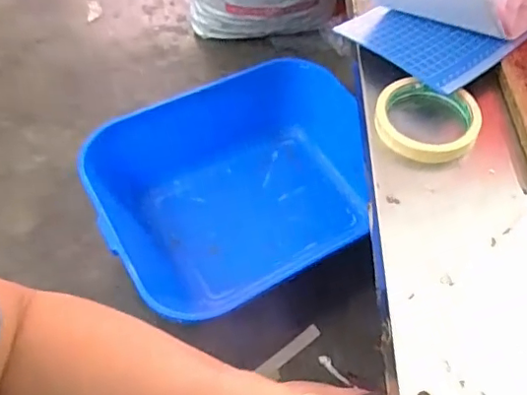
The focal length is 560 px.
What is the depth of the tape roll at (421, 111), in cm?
50.8
